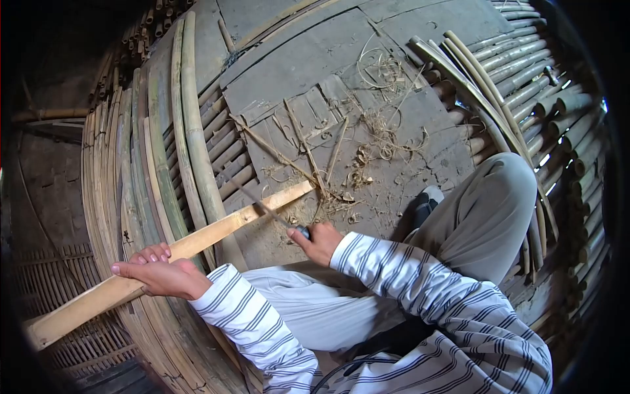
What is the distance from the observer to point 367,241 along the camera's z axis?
387 millimetres

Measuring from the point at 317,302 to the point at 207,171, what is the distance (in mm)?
657

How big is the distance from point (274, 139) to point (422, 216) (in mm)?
556

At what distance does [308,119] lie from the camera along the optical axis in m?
0.663

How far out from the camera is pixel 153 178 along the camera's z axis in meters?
0.899

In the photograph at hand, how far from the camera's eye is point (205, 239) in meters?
0.325

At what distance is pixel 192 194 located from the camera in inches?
29.70

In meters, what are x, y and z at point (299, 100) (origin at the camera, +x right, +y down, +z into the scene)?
(-0.031, -0.348, 0.671)

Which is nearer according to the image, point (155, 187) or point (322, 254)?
point (322, 254)

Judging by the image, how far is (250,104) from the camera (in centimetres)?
73.0

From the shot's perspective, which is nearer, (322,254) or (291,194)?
(322,254)

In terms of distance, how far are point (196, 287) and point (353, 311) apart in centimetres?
27.8

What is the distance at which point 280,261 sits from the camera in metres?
0.735

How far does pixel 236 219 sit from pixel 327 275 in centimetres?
25.0

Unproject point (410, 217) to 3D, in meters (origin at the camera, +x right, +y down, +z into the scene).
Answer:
(0.296, 0.060, 0.535)

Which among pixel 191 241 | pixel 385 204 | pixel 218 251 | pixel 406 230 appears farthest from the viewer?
pixel 218 251

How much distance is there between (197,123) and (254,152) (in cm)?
34.0

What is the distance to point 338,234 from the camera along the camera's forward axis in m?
0.389

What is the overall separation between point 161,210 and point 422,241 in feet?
3.776

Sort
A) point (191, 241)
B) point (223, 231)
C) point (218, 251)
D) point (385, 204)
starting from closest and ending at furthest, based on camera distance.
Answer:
point (191, 241)
point (223, 231)
point (385, 204)
point (218, 251)

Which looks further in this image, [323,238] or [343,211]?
[343,211]

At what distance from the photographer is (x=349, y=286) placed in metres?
0.467

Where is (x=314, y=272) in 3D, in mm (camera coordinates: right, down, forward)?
(15, 178, 458)
